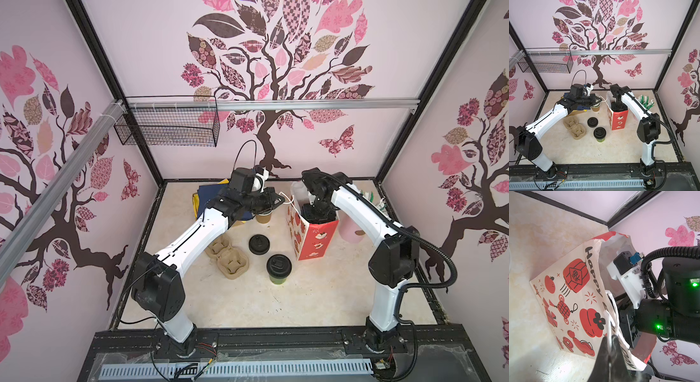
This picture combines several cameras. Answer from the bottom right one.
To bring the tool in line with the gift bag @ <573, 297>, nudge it left.
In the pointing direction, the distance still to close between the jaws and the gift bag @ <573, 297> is 0.106 metres.
